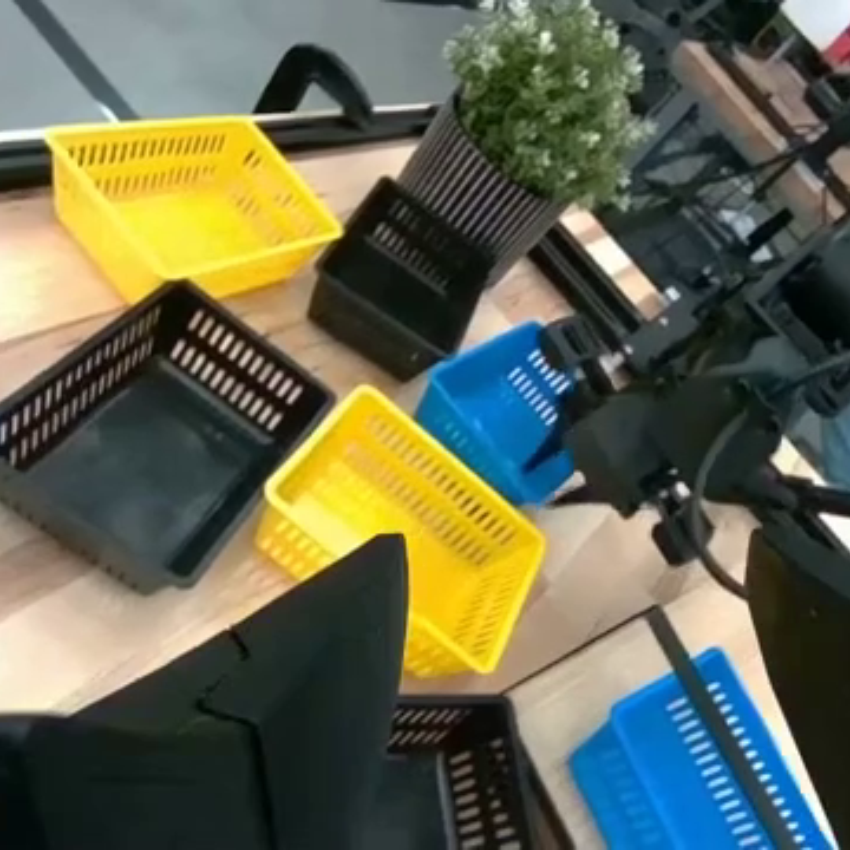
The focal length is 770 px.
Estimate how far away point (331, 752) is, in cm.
7.5
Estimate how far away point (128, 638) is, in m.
0.36
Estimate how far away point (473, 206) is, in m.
0.62
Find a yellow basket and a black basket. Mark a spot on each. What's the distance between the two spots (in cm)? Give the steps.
Yellow basket: at (185, 201), depth: about 53.3 cm
Black basket: at (133, 447), depth: about 41.2 cm
Gap across the image: about 17.1 cm
Depth gap = 53.3 - 41.2 = 12.1 cm
Distance = sqrt(gap across the image^2 + depth gap^2) = sqrt(17.1^2 + 12.1^2) = 20.9 cm
